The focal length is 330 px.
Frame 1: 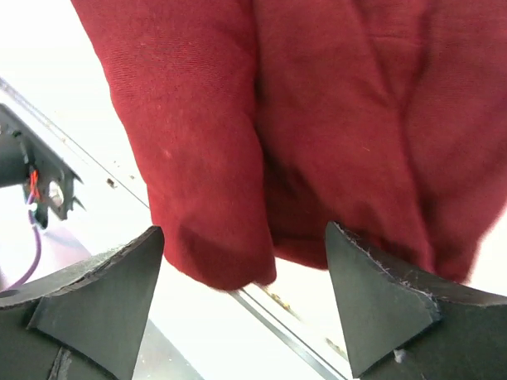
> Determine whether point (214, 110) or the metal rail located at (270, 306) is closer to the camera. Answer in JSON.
{"result": "point (214, 110)"}
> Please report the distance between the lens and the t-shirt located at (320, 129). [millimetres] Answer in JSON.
{"result_mm": 142}
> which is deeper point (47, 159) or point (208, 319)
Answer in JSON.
{"result": "point (47, 159)"}
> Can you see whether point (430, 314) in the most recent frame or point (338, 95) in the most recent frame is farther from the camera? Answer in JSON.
{"result": "point (338, 95) in the most recent frame"}
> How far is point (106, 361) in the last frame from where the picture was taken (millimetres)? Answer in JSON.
{"result_mm": 93}
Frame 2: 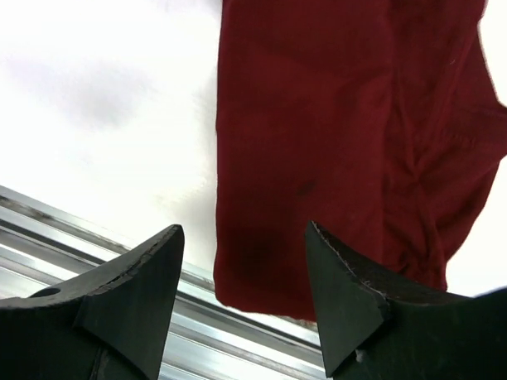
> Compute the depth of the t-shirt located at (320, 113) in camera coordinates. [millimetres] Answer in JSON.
{"result_mm": 194}
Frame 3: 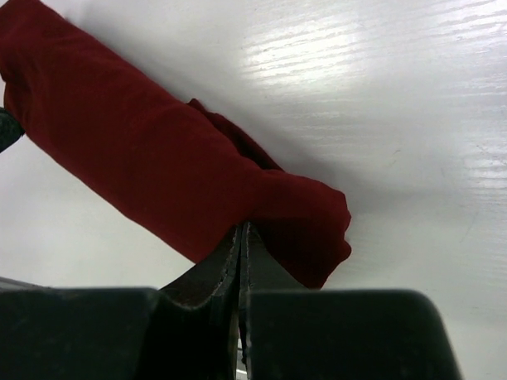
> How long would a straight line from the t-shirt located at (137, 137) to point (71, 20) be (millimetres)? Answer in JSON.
{"result_mm": 126}
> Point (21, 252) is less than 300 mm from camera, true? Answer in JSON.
{"result": false}
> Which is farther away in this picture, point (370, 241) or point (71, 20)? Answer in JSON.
{"result": "point (71, 20)"}
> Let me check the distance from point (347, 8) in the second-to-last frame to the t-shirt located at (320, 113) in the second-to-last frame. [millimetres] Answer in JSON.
{"result_mm": 59}
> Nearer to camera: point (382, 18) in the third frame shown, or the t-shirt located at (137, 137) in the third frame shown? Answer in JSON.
{"result": "point (382, 18) in the third frame shown"}
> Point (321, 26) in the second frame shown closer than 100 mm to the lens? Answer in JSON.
{"result": false}
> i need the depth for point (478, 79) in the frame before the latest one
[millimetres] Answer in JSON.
{"result_mm": 204}
